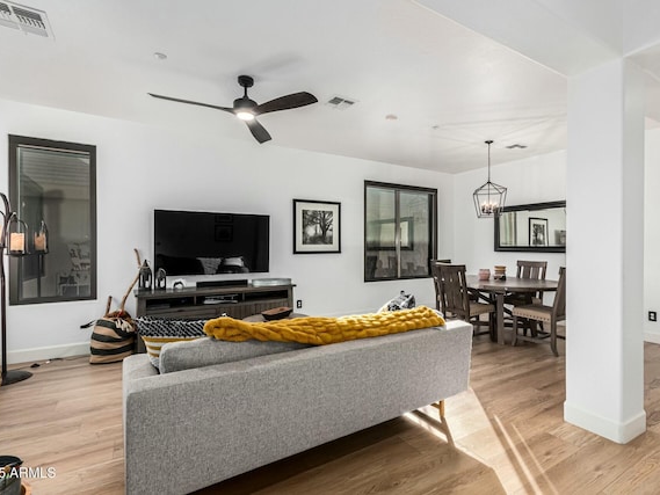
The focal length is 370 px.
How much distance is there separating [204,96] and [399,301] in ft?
8.43

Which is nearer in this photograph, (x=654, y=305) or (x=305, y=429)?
(x=305, y=429)

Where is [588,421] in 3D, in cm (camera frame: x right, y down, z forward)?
(163, 109, 227)

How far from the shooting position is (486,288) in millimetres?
4212

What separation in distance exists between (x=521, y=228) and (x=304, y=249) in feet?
11.2

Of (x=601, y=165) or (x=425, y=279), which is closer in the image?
(x=601, y=165)

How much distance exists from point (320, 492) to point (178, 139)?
4.15m

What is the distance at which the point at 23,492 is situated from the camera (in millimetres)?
1397

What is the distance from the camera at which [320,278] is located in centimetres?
561

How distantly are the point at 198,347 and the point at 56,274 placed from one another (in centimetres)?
328

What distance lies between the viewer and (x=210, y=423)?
162 centimetres

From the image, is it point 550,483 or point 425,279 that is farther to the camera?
point 425,279

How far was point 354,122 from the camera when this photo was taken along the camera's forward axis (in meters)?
4.14

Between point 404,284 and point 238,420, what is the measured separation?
16.4 feet

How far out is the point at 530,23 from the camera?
6.08 feet

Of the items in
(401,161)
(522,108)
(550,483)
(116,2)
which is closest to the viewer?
(550,483)

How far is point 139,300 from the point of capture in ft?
13.1

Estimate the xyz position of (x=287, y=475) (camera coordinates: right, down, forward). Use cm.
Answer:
(-22, 118, 193)

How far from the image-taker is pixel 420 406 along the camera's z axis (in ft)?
7.51

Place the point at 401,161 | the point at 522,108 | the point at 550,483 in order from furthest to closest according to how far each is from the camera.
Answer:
1. the point at 401,161
2. the point at 522,108
3. the point at 550,483

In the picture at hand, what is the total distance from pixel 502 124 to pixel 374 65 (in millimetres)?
2023

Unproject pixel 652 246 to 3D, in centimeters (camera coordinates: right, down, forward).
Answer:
(385, -1, 429)

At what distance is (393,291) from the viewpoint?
6.29m
